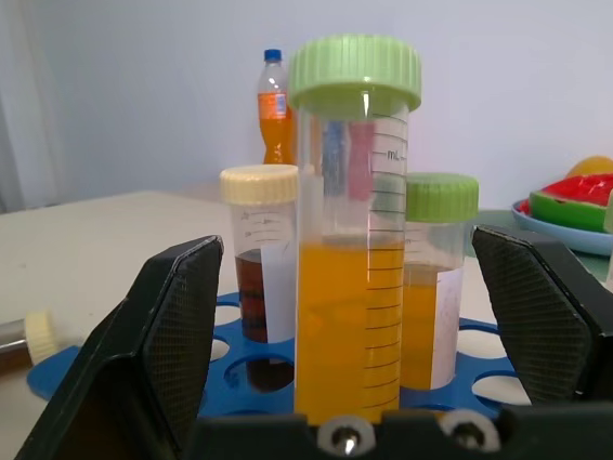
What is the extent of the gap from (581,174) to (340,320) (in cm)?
48.3

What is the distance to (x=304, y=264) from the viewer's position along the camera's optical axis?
11.2cm

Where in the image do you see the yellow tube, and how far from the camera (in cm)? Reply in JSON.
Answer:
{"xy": [355, 251], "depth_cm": 10.5}

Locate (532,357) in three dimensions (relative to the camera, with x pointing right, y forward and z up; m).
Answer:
(0.040, 0.074, -0.023)

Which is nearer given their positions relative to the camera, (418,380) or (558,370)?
(558,370)

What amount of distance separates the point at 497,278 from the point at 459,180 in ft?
0.162

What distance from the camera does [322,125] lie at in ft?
0.340

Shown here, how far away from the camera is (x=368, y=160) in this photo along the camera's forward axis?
0.102 m

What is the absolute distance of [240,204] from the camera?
17.0cm

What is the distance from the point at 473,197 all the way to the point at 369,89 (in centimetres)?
5.6

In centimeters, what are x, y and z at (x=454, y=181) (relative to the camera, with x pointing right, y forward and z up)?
(4.7, 13.4, 1.5)

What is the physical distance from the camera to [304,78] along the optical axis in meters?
0.102

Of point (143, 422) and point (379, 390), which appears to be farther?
point (379, 390)

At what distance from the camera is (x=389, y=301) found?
0.357 feet

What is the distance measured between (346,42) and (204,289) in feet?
0.207

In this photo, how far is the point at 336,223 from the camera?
0.105m

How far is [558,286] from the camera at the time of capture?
0.068 m

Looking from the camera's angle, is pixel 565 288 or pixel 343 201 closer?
pixel 565 288
